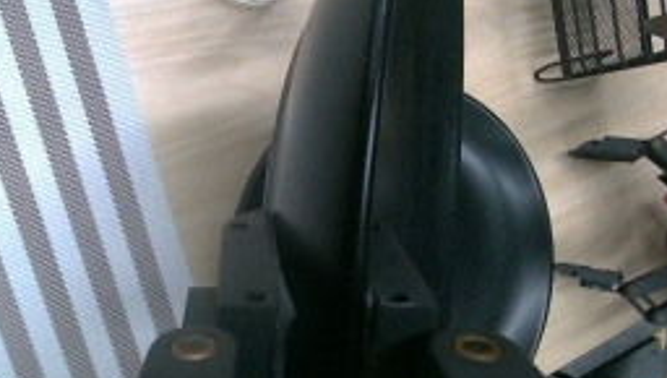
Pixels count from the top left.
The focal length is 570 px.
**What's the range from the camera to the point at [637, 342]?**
About 1.640 metres from the camera.

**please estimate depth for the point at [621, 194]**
About 0.462 metres from the camera.

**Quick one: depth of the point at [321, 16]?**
Close to 0.107 metres.

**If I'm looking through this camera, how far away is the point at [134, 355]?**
Its depth is about 0.266 metres.

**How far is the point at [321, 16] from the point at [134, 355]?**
Around 0.219 metres, point to point.

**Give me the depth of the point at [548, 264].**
0.366 metres from the camera.

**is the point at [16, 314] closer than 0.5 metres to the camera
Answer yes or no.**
Yes

